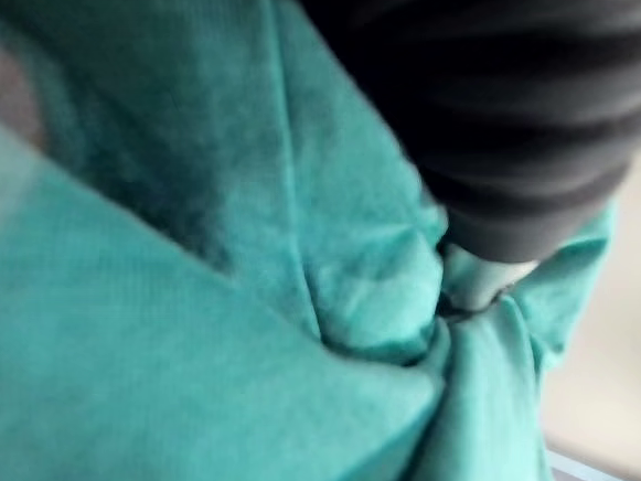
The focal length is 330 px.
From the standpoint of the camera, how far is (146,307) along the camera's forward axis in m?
0.047

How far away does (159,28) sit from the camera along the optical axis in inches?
1.82

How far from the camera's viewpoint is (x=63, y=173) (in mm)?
46

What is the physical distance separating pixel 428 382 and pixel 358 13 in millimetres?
65

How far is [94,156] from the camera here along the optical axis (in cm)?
5.2

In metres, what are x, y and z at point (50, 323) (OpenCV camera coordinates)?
(-0.035, 0.011, 0.042)

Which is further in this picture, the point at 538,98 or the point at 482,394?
the point at 482,394

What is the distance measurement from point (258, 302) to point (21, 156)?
3.9 cm

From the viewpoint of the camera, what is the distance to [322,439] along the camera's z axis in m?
0.054

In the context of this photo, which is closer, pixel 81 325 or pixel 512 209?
pixel 81 325

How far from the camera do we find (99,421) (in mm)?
42

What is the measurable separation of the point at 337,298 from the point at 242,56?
42 mm

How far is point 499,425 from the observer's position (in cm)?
7.3

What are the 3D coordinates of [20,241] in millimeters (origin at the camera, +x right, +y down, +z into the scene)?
(-39, 0, 43)

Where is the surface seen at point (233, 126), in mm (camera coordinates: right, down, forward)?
(-14, -18, 52)

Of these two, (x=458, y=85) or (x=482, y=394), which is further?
(x=482, y=394)

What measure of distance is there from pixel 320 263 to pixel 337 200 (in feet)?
0.040

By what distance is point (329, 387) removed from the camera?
5.6 cm

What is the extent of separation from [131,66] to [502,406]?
0.099 m

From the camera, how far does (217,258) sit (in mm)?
56
